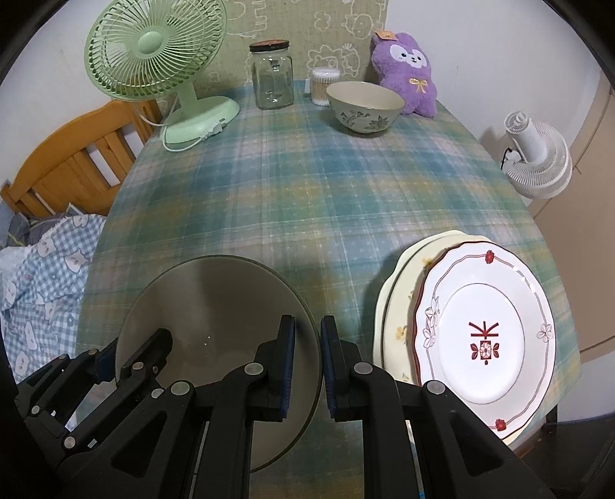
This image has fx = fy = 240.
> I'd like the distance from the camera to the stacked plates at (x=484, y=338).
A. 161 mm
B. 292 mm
A
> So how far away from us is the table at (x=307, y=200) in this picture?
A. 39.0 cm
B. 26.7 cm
B
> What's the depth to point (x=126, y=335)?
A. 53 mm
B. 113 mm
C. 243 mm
B
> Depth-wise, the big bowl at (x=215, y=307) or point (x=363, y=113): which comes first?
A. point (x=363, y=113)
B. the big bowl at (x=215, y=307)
B
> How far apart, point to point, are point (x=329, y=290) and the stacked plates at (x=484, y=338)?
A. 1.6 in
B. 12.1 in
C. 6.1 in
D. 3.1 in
C
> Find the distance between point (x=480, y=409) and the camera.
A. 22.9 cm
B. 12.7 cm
B
